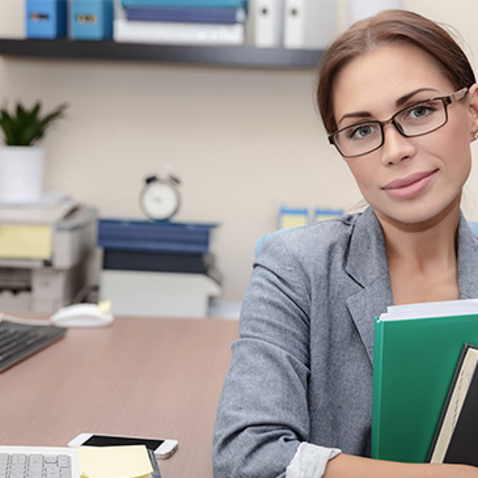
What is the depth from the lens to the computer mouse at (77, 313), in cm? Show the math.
Opposite edges: (49, 318), (112, 314)
Real span parallel to the image plane ~ 12.7 cm
Apparent span = sqrt((112 - 49)**2 + (318 - 314)**2) = 63 px
Focal length ~ 790 px
Depth = focal length * real span / apparent span = 790 * 12.7 / 63 = 159.3 cm
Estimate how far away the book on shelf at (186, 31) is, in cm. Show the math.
Opposite edges: (114, 29), (243, 35)
Real span parallel to the image plane ~ 37.9 cm
Apparent span = sqrt((243 - 114)**2 + (35 - 29)**2) = 129 px
Depth = focal length * real span / apparent span = 790 * 37.9 / 129 = 232.1 cm
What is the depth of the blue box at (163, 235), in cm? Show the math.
Opposite edges: (97, 233), (210, 238)
Real span parallel to the image plane ~ 31.7 cm
Apparent span = sqrt((210 - 97)**2 + (238 - 233)**2) = 113 px
Depth = focal length * real span / apparent span = 790 * 31.7 / 113 = 221.6 cm
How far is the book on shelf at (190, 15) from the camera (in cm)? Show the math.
Opposite edges: (125, 13), (244, 15)
Real span parallel to the image plane ~ 34.4 cm
Apparent span = sqrt((244 - 125)**2 + (15 - 13)**2) = 119 px
Depth = focal length * real span / apparent span = 790 * 34.4 / 119 = 228.4 cm
